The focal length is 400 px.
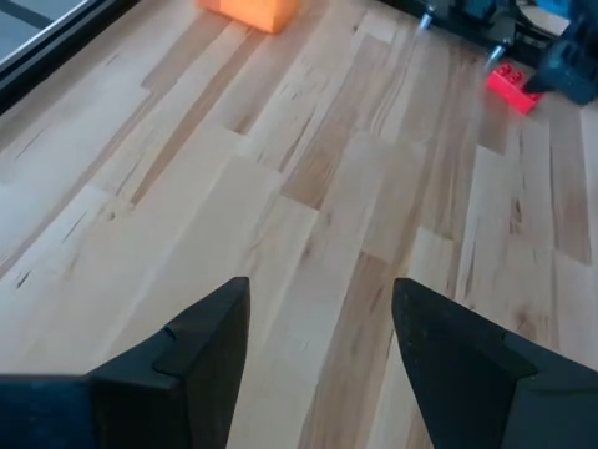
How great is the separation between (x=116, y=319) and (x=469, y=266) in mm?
287

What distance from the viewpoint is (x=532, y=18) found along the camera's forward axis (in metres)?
0.568

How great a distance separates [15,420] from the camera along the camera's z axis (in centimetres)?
3.5

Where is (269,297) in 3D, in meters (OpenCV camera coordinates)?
(-0.022, 0.054, 0.300)

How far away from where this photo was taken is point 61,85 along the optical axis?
1.173ft

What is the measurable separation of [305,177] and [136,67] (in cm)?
20.0

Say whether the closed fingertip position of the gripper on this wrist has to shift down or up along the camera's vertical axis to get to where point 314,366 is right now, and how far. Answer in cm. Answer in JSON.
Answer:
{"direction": "down", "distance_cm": 7.9}

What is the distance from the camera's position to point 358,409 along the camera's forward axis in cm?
27.3

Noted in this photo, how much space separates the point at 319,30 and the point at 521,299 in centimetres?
37.2

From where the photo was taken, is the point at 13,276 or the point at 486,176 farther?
the point at 486,176

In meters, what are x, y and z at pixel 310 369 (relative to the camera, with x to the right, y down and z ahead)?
(0.008, 0.101, 0.280)

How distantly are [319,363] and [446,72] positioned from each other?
0.399 m

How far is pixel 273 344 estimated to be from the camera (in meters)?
0.283

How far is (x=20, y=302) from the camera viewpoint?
0.258 metres

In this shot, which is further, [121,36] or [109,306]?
[121,36]

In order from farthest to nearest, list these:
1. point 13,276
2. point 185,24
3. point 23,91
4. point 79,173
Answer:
point 185,24 → point 23,91 → point 79,173 → point 13,276

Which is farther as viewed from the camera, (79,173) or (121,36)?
(121,36)

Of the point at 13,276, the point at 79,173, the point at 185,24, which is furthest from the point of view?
the point at 185,24

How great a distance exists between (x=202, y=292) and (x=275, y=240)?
0.072 m

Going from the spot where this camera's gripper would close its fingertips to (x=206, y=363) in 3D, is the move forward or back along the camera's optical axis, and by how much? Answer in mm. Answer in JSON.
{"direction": "back", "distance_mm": 44}

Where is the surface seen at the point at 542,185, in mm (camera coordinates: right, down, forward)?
(261, -42, 434)

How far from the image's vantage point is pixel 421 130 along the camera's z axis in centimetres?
43.7

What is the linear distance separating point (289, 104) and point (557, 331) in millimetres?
320

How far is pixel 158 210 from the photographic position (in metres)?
0.316

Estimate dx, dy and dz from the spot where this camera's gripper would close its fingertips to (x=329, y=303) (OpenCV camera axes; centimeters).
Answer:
(1.5, 4.0, 19.9)

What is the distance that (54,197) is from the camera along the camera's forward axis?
301 mm

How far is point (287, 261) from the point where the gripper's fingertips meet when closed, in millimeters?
210
